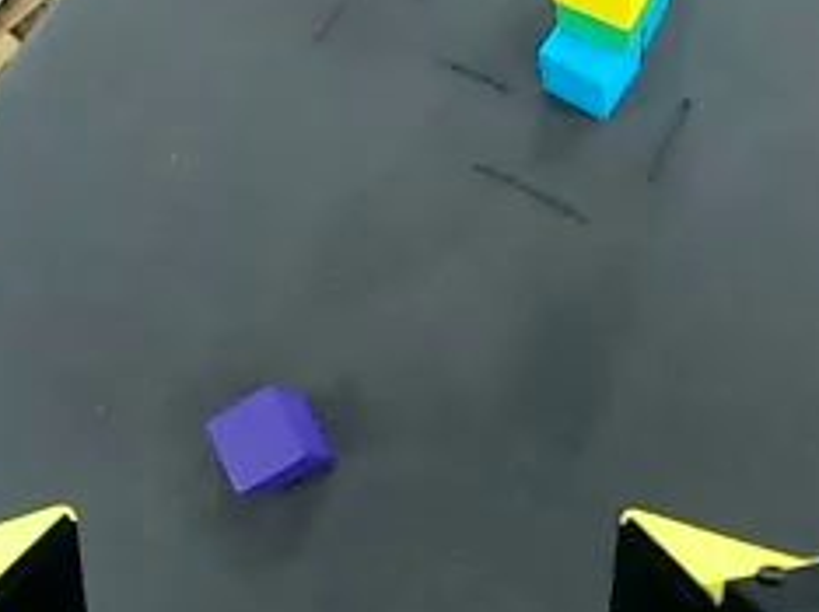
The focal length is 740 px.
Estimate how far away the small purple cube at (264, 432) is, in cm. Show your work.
True span ≈ 3.5 cm
Edges: (246, 396), (290, 484)
Span in the image = √((290 - 246)² + (484 - 396)²) = 98 px
Depth = focal length × true span / span in the image = 740 × 3.5 / 98 = 26.4 cm
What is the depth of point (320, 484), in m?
0.28
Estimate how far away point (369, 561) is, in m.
0.26
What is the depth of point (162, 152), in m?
0.35
